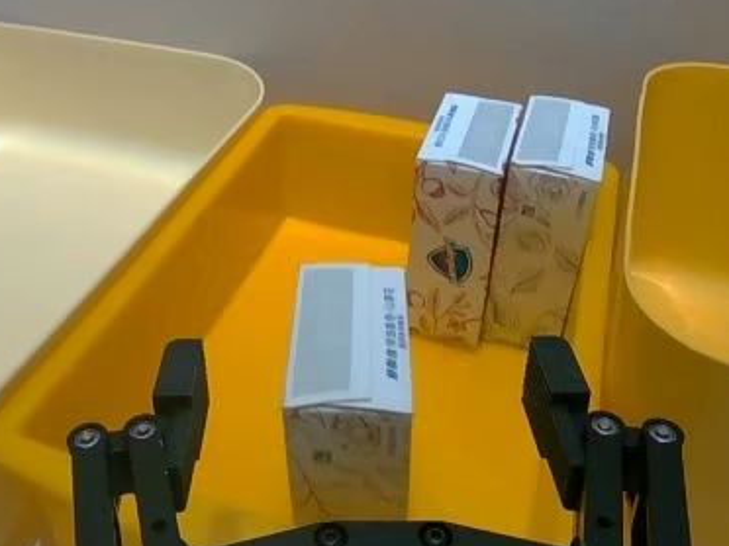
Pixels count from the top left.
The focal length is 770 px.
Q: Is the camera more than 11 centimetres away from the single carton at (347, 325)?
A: Yep
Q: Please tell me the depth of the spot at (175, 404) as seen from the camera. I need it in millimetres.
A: 153 millimetres or so.
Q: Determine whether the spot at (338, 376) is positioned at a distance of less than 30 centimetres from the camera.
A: Yep
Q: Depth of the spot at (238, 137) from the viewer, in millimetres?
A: It's 371 millimetres away.
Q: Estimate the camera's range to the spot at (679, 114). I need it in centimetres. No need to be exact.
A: It's about 36 centimetres away.
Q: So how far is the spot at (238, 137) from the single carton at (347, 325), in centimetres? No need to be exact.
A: It comes to 17 centimetres.
